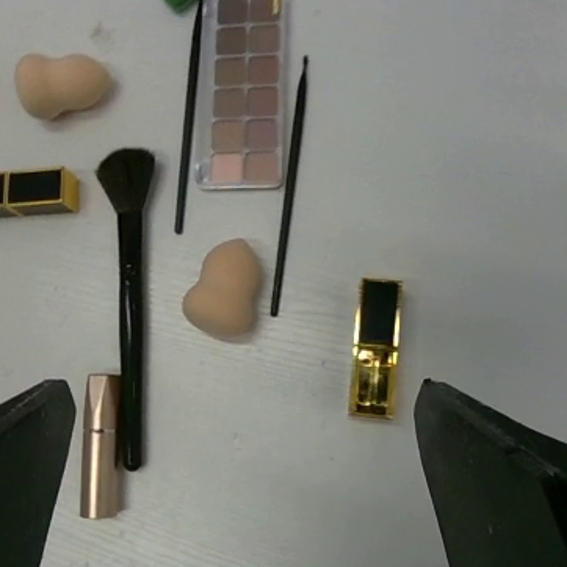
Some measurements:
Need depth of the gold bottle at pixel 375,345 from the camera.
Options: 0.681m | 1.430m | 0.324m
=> 0.324m
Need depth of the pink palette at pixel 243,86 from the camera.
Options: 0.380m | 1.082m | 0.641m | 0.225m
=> 0.380m
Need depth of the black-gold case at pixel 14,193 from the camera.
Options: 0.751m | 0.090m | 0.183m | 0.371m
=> 0.371m
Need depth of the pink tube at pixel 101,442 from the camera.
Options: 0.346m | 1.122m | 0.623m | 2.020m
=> 0.346m
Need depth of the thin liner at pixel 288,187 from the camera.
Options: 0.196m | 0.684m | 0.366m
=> 0.366m
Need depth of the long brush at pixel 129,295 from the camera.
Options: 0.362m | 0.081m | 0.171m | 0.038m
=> 0.362m
